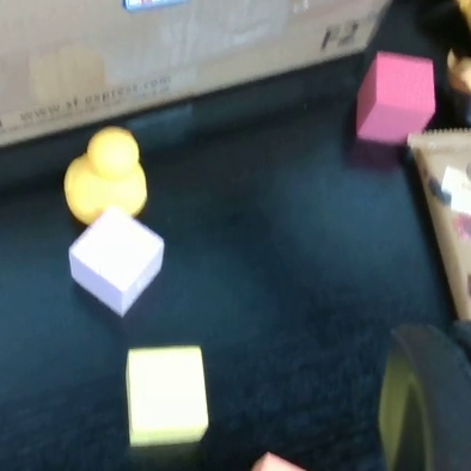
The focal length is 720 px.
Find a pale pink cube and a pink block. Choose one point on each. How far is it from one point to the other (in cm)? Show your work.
Pale pink cube: pixel (115, 256), depth: about 38.2 cm
Pink block: pixel (397, 99), depth: about 44.3 cm
Difference across the image: about 19.1 cm
Depth difference = 44.3 - 38.2 = 6.1 cm
Distance = sqrt(difference across the image^2 + depth difference^2) = sqrt(19.1^2 + 6.1^2) = 20.1 cm
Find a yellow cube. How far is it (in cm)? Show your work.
Position in the image: (166, 375)
Edge pixels: (163, 348), (170, 444)
Span in pixels = sqrt((170 - 163)^2 + (444 - 348)^2) = 96 px
Actual span: about 4.9 cm
Distance = focal length * actual span / span in pixels = 720 * 4.9 / 96 = 36.8 cm
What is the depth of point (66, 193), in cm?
42.5
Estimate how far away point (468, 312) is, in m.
0.390
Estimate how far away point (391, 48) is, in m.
0.512
